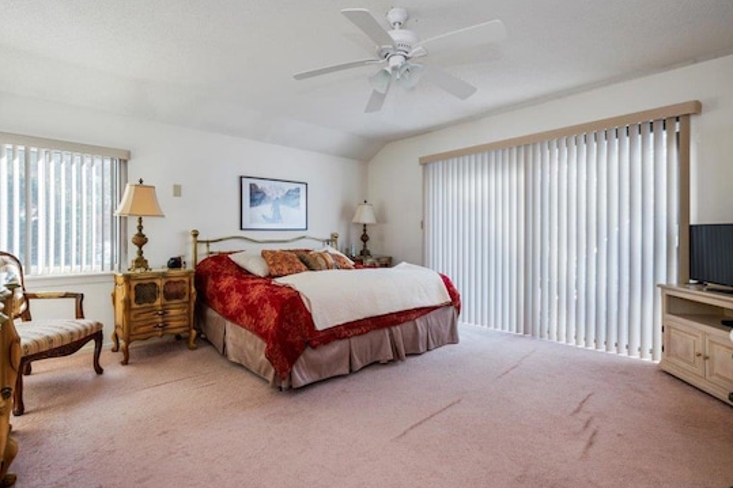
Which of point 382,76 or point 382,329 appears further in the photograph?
point 382,329

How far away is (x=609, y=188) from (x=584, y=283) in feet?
3.27

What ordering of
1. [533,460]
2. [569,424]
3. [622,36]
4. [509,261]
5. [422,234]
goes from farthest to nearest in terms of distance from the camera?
[422,234], [509,261], [622,36], [569,424], [533,460]

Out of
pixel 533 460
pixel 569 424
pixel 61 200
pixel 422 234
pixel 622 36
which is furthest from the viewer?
pixel 422 234

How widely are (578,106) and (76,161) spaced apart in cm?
523

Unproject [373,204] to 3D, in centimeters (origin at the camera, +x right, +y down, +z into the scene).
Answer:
(10, -68, 631)

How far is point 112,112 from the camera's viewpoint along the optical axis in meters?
3.79

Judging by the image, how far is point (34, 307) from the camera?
3352mm

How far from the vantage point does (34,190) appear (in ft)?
11.1

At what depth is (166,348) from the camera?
3756 mm

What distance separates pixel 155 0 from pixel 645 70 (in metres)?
4.00

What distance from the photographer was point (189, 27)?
255 cm

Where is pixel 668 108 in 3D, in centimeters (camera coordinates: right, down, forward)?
(265, -120, 333)

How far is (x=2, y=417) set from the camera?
4.13 ft

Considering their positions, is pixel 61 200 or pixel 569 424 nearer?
pixel 569 424

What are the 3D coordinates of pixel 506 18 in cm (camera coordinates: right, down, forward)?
(95, -155, 254)

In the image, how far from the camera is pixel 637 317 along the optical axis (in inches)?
142

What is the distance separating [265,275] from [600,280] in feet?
11.5

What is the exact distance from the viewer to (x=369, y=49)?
2860mm

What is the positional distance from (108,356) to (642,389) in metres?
4.63

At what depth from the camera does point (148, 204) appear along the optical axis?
11.6 ft

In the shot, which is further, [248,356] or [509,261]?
[509,261]

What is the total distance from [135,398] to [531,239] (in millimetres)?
4165
